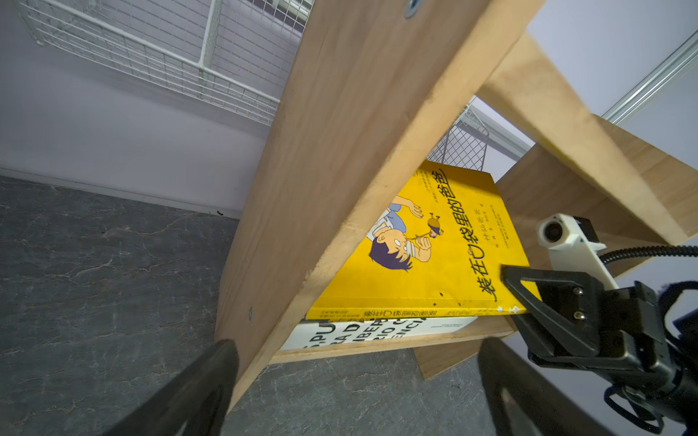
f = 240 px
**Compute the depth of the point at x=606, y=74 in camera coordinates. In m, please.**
The depth is 0.545 meters.

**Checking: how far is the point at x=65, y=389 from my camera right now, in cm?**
26.1 centimeters, roughly.

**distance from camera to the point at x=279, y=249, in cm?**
Estimated at 16.6 centimeters.

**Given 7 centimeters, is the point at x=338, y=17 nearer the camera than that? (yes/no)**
no

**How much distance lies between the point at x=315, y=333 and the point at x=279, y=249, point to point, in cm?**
It comes to 6.5 centimeters.

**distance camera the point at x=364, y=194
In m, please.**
Close to 0.092 meters.

